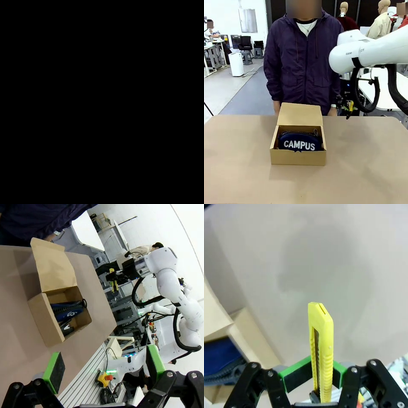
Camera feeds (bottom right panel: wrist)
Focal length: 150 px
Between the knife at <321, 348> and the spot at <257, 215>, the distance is 11 in.
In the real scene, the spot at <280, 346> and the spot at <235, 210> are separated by 13 in, point to point.
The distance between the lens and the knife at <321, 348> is 4 in.
